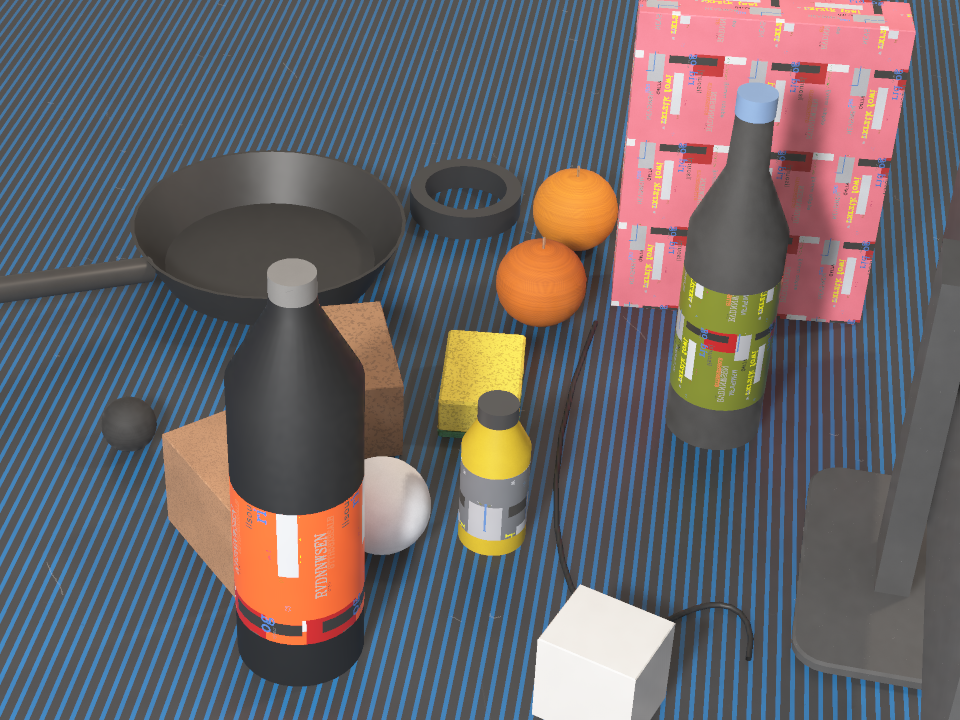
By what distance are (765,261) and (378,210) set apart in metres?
0.443

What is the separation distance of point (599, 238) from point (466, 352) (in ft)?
0.744

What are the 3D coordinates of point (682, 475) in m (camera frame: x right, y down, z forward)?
(0.158, 0.090, 1.507)

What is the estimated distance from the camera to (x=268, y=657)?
4.271 ft

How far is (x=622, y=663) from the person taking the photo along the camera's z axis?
4.075 feet

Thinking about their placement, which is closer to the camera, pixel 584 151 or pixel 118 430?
pixel 118 430

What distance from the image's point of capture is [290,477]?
1.201 m

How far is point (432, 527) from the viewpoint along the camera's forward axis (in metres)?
1.447

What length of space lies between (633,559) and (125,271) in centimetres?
50.7

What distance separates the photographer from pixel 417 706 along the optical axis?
1302 millimetres

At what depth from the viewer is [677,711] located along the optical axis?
130.8 centimetres

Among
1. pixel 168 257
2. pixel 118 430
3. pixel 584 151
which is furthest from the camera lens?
pixel 584 151

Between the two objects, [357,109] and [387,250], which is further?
[357,109]

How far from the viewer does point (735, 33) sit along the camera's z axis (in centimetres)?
152.2

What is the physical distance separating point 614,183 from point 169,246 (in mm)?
431

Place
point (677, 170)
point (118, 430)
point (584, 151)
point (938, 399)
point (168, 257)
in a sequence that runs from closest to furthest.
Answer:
point (938, 399), point (118, 430), point (677, 170), point (168, 257), point (584, 151)

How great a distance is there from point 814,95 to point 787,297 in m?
0.198

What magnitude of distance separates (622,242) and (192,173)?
407 millimetres

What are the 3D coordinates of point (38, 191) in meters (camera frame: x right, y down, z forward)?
(-0.412, -0.157, 1.801)

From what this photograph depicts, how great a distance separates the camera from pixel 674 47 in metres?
1.533

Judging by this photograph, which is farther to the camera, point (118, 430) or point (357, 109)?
point (357, 109)

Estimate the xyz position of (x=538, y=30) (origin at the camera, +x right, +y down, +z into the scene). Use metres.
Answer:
(0.064, -0.359, 2.099)

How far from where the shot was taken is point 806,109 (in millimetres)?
1557
